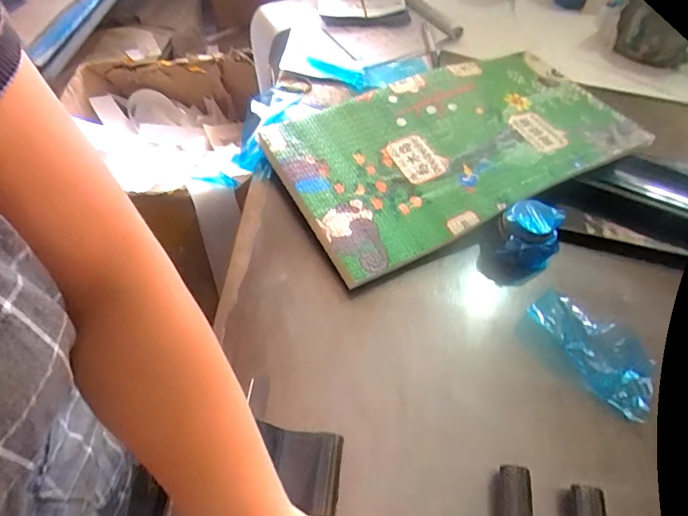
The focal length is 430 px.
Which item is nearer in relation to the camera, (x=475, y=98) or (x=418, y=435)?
(x=418, y=435)

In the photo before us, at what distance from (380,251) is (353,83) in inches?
14.36

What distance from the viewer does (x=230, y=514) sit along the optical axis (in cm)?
25.7

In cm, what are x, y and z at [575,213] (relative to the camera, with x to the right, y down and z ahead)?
(28.5, -5.5, 53.4)

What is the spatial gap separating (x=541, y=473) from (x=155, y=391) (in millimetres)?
322

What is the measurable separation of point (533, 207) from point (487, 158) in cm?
9.6

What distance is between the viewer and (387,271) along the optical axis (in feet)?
1.54

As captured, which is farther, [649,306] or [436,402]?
[649,306]

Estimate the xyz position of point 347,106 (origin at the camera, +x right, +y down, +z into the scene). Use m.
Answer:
(0.004, -0.212, 0.607)

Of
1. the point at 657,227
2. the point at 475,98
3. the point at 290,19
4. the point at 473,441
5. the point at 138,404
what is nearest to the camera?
the point at 138,404

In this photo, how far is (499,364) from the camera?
1.397 ft

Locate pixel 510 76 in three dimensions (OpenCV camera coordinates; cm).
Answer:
(24.9, -27.1, 64.9)

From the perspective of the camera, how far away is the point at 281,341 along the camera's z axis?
428mm

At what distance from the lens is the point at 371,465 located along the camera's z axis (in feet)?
1.21

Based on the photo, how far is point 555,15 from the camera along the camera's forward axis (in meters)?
0.88

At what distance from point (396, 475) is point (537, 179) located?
36.7 centimetres

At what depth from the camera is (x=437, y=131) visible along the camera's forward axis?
0.57 meters

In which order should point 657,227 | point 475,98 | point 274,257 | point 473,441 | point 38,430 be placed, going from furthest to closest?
point 475,98 → point 657,227 → point 274,257 → point 473,441 → point 38,430

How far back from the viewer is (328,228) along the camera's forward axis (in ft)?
1.58

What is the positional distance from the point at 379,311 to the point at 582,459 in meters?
0.22

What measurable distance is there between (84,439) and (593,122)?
676mm

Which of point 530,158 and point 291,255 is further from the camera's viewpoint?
point 530,158

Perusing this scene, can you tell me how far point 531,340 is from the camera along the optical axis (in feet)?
1.45
